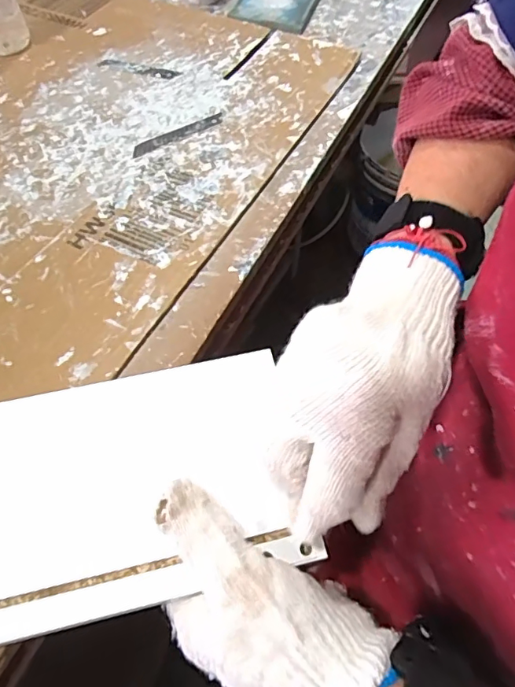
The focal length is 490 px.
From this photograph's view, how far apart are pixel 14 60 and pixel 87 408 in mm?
462

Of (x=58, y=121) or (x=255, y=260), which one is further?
(x=58, y=121)

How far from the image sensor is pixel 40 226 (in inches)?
15.27

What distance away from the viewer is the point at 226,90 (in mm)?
484

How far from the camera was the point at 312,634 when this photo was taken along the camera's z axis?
22.8 cm

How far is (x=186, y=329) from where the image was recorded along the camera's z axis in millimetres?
344

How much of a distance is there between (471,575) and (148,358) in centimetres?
22.0

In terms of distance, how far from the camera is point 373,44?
1.784ft

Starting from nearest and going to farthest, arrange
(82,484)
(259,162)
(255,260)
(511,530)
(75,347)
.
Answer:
(511,530) < (82,484) < (75,347) < (255,260) < (259,162)

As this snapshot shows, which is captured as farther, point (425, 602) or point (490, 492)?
point (425, 602)

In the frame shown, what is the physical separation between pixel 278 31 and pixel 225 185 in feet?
0.911

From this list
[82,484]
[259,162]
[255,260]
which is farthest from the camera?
[259,162]

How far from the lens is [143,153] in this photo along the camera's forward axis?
434 millimetres

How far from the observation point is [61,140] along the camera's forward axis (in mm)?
446

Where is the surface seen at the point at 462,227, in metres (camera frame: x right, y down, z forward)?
(0.113, -0.066, 0.264)

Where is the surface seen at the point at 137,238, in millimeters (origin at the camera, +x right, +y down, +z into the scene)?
(-96, -86, 382)

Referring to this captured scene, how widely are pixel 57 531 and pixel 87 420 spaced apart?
2.31 inches

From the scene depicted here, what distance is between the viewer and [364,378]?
0.691 feet

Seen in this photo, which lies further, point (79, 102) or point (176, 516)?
point (79, 102)

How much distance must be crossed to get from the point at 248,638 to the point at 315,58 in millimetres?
532

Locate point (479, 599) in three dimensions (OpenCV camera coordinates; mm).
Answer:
(108, 121, 259)

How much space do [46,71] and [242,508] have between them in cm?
50.7

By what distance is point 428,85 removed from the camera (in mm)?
296
